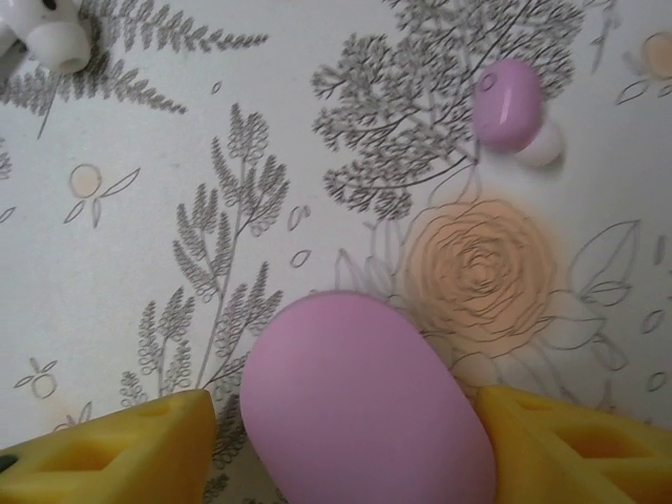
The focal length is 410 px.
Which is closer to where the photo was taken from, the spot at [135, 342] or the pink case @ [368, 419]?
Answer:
the pink case @ [368, 419]
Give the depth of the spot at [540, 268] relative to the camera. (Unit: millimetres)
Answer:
107 millimetres
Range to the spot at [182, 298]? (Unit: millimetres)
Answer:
103 millimetres
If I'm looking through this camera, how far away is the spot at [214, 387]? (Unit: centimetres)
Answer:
10.3 centimetres
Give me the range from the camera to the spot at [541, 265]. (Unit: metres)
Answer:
0.107 metres
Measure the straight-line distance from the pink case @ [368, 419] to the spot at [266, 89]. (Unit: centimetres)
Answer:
8.3 centimetres
